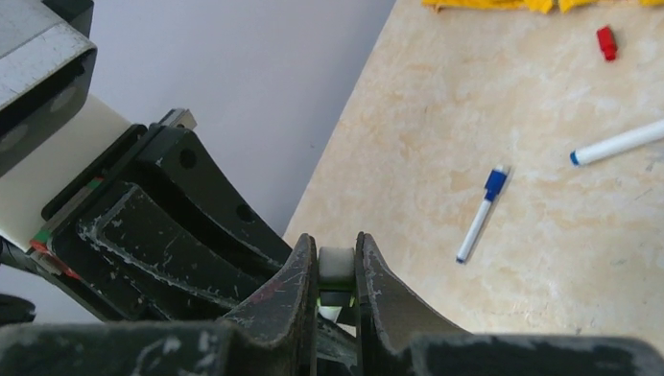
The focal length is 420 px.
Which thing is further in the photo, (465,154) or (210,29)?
(210,29)

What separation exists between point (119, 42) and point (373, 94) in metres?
0.391

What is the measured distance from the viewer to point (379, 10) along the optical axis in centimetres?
77.0

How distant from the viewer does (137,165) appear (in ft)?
0.502

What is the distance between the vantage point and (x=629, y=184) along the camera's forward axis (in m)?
0.326

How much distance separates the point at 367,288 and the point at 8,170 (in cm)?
11.3

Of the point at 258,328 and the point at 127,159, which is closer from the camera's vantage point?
the point at 258,328

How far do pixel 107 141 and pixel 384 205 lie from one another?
0.442 m

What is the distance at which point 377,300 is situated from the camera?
8.7 centimetres

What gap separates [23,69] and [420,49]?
585 mm

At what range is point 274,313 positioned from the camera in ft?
0.260

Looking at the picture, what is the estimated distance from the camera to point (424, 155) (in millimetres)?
536

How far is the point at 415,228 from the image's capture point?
0.506 metres

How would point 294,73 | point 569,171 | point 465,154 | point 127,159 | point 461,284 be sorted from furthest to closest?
point 294,73 → point 465,154 → point 461,284 → point 569,171 → point 127,159

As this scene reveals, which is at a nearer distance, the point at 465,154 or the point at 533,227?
the point at 533,227

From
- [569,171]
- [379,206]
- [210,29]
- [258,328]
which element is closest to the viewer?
[258,328]

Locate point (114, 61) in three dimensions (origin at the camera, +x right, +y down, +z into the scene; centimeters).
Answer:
(-32.0, -18.6, 62.3)

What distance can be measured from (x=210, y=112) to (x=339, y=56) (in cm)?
25.4

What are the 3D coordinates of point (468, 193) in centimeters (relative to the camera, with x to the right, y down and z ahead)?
(15.3, 0.6, 45.7)

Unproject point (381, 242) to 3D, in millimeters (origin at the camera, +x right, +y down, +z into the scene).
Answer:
(66, 72, 548)

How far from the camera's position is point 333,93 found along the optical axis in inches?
30.80

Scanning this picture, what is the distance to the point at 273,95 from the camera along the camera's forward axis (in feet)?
2.419

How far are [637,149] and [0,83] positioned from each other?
1.327 feet
